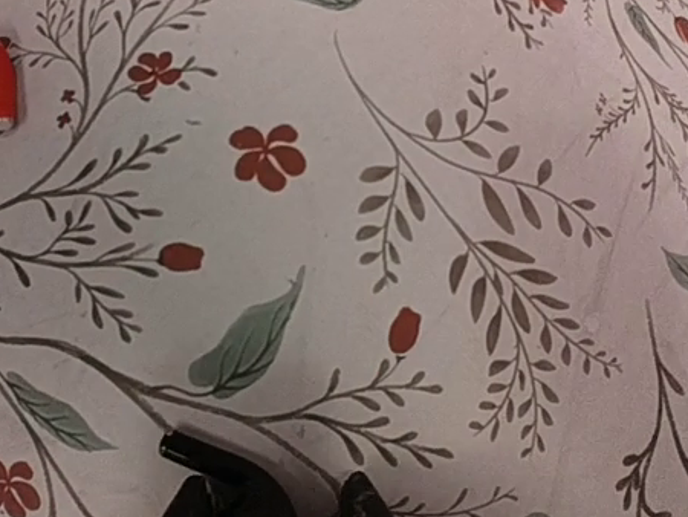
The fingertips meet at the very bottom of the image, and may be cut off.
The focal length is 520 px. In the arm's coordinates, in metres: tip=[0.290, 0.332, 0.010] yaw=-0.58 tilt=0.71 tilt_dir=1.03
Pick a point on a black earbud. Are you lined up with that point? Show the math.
Black earbud: pixel (236, 488)
Where the gripper would land if lowered straight down: (275, 492)
Gap right in the image ≈ -0.008 m
Gap up in the image ≈ 0.001 m
Image right, in the arm's axes = (cos(yaw), sin(yaw)) = (cos(-0.58), sin(-0.58)) = (0.836, -0.548)
Image up, in the arm's axes = (-sin(yaw), cos(yaw)) = (0.548, 0.836)
Move = gap right × image right + gap up × image up = -0.008 × (0.836, -0.548) + 0.001 × (0.548, 0.836) = (-0.006, 0.005) m
New position = tip + move = (0.290, 0.332) + (-0.006, 0.005) = (0.284, 0.337) m
Length of the move = √((-0.006)² + 0.005²) = 0.008 m
Lined up (within 0.02 m)? 0.008 < 0.02, so yes
